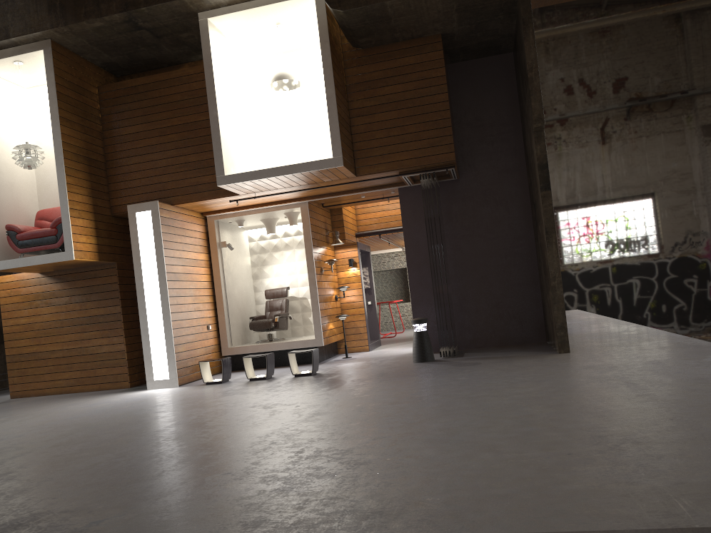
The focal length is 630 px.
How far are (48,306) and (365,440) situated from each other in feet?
28.7

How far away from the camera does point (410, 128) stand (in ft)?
33.2

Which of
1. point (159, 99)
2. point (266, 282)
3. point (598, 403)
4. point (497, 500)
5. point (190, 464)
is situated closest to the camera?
point (497, 500)

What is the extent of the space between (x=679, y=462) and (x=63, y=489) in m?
3.88

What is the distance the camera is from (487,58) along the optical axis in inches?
445

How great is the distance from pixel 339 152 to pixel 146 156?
3783mm

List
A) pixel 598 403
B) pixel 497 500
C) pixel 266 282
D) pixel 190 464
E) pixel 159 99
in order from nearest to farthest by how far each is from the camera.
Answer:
1. pixel 497 500
2. pixel 190 464
3. pixel 598 403
4. pixel 159 99
5. pixel 266 282

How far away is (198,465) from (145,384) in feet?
24.1

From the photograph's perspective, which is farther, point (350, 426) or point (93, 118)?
point (93, 118)

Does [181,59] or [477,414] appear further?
[181,59]

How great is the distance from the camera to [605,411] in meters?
4.83

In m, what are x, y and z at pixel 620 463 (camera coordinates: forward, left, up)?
(3.45, -1.47, -1.09)

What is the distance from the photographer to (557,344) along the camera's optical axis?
9096 millimetres

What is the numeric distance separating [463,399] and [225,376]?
5136 millimetres

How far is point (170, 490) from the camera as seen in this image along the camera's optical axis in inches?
154

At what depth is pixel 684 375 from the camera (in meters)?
6.03

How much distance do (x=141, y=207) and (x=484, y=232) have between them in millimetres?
5861

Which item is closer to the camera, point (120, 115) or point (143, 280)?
point (143, 280)

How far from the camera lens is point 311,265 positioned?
38.3 ft

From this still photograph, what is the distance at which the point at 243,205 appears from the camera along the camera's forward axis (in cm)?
1168

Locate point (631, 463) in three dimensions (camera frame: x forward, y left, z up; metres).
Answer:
(3.43, -1.52, -1.08)

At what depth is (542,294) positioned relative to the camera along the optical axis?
1059 centimetres

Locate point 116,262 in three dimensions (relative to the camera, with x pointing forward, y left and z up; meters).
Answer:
(11.10, 4.20, 0.07)
